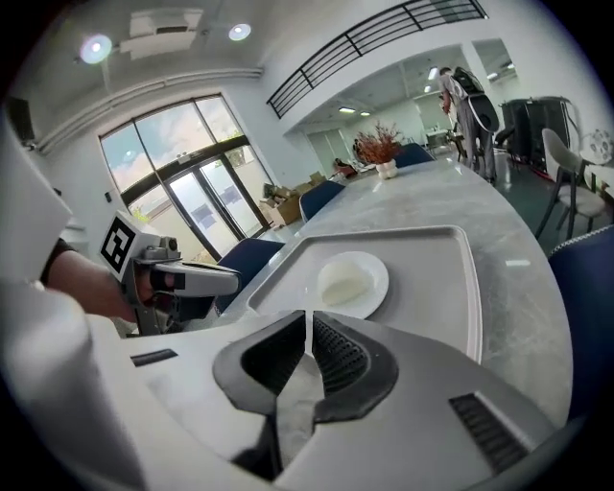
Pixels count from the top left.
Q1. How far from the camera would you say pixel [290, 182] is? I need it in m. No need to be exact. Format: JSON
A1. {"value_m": 4.3}

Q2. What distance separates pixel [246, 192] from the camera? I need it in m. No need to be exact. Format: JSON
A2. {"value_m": 3.6}

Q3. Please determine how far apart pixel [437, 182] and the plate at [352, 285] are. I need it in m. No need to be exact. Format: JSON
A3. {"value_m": 0.5}

